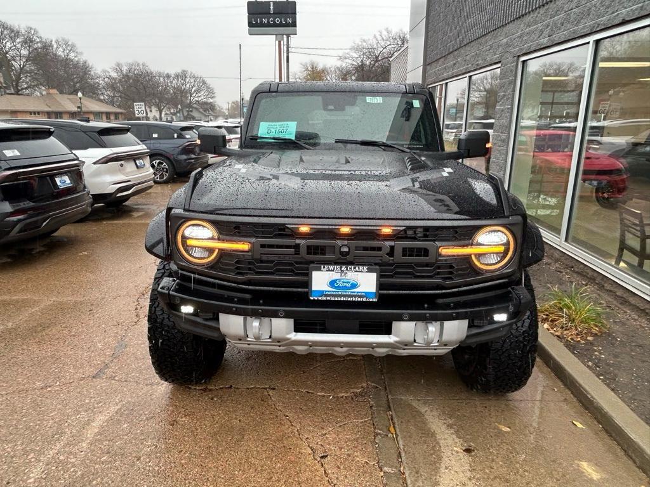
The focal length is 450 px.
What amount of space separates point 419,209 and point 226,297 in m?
1.00

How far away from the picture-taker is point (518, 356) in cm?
251

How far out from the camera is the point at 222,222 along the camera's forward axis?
2.10m

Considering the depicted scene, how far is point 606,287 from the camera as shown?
4207mm

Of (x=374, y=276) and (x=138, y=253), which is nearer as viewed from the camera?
(x=374, y=276)

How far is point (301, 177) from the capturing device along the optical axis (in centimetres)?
239

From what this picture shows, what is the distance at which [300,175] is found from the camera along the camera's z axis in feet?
7.97

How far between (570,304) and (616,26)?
9.16ft

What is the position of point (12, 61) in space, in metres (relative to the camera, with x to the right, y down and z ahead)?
(-41.48, -24.13, 59.78)

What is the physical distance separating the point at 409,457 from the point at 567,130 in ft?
15.1

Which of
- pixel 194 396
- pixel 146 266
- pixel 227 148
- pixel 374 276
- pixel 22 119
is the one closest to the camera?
pixel 374 276

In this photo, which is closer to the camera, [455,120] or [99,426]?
[99,426]

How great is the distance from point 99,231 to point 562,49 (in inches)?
270

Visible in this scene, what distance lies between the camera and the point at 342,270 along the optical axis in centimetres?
210

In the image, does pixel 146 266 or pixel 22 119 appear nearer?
pixel 146 266

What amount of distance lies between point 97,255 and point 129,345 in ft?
9.08

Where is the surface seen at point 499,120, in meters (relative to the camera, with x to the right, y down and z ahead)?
(2.76, -1.95, 7.11)

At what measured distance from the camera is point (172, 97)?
76500 millimetres

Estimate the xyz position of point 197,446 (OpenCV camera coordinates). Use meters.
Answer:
(-0.66, 1.05, 2.32)

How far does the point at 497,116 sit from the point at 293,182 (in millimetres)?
5962

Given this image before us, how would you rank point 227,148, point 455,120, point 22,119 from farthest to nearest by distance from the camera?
point 455,120 > point 22,119 > point 227,148

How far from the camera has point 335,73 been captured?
46344 millimetres

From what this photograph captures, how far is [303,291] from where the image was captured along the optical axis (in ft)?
7.06
